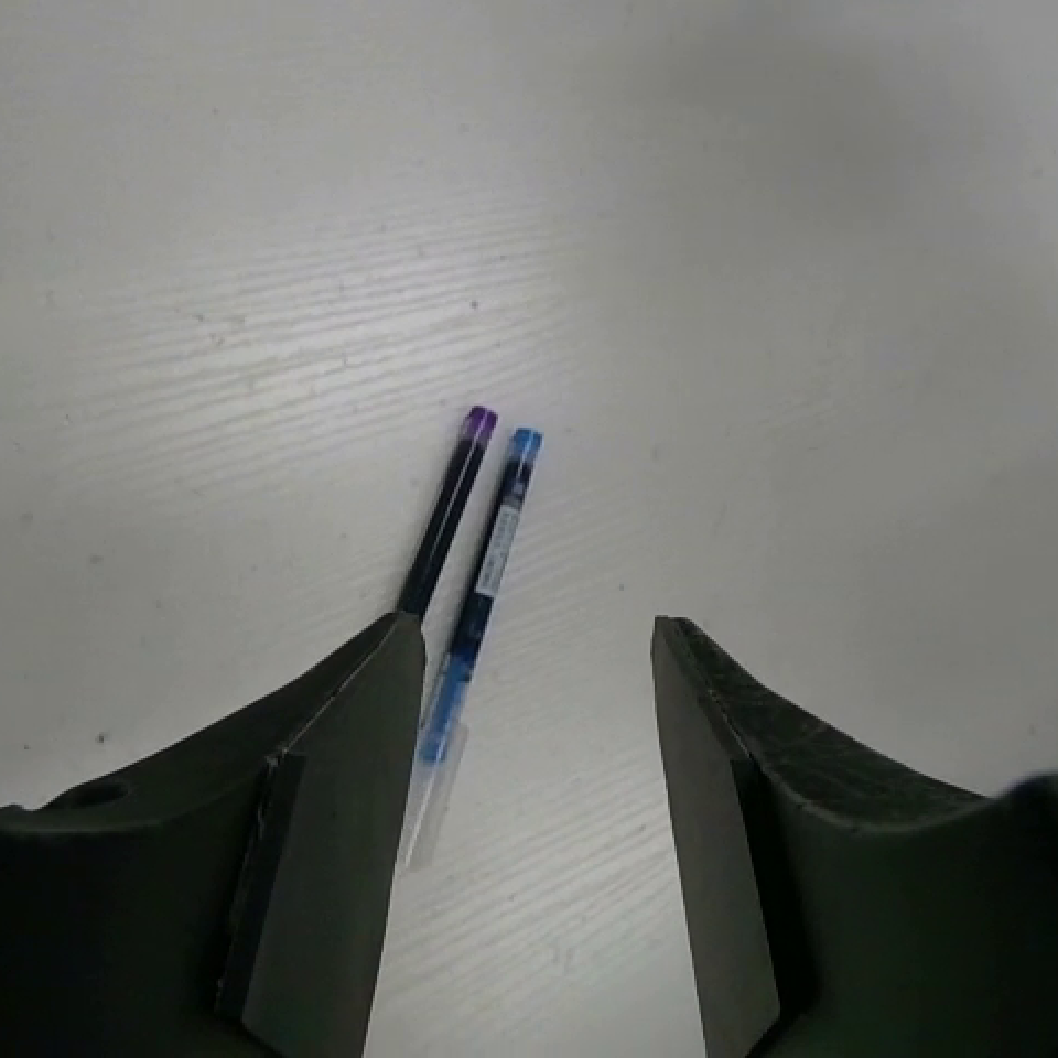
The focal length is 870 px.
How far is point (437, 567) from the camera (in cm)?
26.8
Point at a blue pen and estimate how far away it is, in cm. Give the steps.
Location: (441, 732)
Edges: (409, 862), (520, 431)
Size in the image = sqrt((520 - 409)^2 + (862 - 431)^2) = 445 px
Physical size ≈ 13.9 cm
Distance = focal length * physical size / size in the image = 870 * 13.9 / 445 = 27.2 cm
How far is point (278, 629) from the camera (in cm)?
25.2
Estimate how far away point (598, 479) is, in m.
0.300
